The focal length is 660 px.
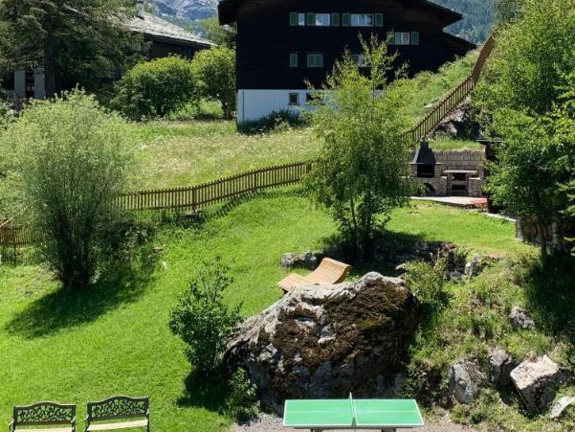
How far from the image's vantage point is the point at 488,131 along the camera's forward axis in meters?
21.3

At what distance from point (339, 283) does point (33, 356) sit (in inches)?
352

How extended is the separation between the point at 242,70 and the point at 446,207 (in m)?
22.5

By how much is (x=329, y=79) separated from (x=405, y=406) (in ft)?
41.6

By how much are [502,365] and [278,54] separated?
3201cm

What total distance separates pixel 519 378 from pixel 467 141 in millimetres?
20187

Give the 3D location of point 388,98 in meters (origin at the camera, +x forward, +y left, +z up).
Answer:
(21.43, -3.36, 3.89)

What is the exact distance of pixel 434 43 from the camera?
44.2m

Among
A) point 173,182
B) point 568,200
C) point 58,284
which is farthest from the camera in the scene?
point 173,182

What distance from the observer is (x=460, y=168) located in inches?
1137

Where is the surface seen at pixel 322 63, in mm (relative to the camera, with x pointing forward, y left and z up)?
(44280, -2431, 10375)

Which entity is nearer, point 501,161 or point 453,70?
point 501,161

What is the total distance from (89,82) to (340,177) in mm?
34957

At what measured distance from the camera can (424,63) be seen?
146ft

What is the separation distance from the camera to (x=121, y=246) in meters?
26.1

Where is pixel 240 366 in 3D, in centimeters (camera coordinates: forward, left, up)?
(1759, 116, -380)

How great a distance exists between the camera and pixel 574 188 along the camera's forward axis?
1592 centimetres

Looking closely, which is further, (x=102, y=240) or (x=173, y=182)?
(x=173, y=182)

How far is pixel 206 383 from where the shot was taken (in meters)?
17.7

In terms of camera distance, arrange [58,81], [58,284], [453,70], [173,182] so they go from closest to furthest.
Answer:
[58,284], [173,182], [453,70], [58,81]

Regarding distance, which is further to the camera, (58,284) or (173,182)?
(173,182)

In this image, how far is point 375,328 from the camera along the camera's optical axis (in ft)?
56.7

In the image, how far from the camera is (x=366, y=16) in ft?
143
